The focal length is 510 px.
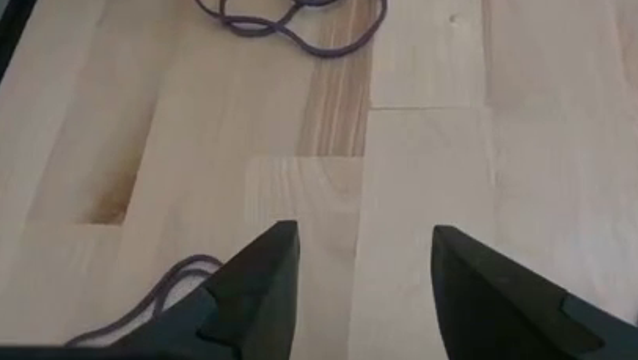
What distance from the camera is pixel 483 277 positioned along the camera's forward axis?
0.264 ft

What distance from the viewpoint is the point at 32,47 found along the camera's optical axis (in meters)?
0.251

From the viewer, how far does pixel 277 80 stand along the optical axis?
8.33 inches

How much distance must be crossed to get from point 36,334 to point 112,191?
0.193ft

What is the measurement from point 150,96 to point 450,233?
0.164 m

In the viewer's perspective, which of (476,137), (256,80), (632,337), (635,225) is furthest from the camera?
(256,80)

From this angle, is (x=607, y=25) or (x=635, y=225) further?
(x=607, y=25)

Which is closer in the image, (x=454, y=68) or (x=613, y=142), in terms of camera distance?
(x=613, y=142)

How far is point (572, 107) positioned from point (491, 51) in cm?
3.8

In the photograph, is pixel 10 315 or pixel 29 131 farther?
pixel 29 131

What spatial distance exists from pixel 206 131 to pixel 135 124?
3.4cm

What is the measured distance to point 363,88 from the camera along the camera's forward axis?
7.93 inches

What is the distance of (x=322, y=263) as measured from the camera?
17.8 centimetres

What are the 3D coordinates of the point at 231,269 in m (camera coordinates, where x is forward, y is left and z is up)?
(0.081, 0.014, -0.014)

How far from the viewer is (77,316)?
189mm

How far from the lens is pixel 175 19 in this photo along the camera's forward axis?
0.237m

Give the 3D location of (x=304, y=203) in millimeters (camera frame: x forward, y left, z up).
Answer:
(188, 5, -8)

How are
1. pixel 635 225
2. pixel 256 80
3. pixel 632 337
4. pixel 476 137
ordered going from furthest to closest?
pixel 256 80 > pixel 476 137 > pixel 635 225 > pixel 632 337

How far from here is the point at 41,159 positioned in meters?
0.222

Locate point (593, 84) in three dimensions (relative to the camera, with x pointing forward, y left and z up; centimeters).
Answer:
(18.2, -10.0, 3.5)

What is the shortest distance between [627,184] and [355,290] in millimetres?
96

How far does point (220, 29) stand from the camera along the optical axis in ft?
0.753

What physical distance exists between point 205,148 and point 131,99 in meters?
0.047
